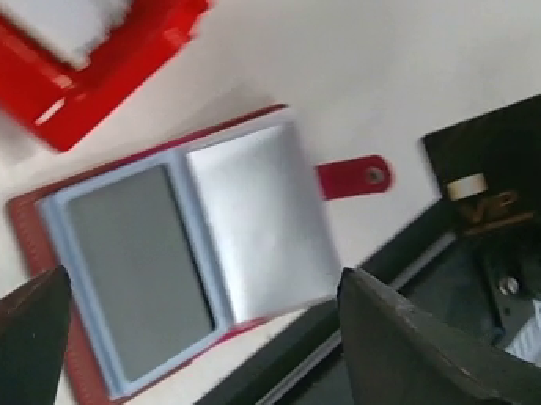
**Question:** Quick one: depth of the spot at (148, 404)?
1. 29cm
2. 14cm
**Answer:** 1

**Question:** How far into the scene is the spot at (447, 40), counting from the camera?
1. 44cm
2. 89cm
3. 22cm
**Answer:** 1

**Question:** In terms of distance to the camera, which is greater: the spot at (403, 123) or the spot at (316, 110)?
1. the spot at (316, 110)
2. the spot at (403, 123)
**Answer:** 2

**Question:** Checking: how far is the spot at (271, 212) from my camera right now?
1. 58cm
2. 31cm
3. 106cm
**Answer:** 2

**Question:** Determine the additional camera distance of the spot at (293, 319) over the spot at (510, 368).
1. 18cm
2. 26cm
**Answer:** 2

